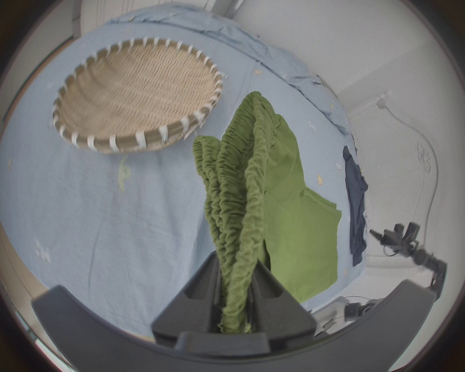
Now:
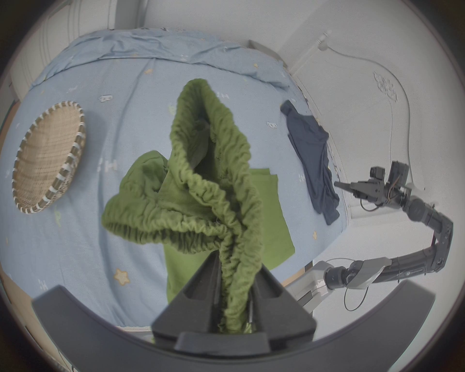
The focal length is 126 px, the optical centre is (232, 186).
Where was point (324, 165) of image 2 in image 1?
[361, 213]
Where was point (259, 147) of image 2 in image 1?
[331, 183]
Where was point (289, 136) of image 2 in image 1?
[345, 179]
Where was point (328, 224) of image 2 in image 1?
[354, 265]
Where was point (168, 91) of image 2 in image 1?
[276, 101]
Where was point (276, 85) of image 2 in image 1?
[340, 129]
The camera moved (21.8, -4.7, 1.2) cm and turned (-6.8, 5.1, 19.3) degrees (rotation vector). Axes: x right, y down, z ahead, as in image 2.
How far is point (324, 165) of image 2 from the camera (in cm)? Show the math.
Same point in image 1: (361, 213)
Lens distortion: too large to triangulate
Depth ~ 57.1 cm
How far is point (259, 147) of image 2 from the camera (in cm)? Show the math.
Same point in image 1: (331, 183)
Lens distortion: too large to triangulate
Depth ~ 41.3 cm
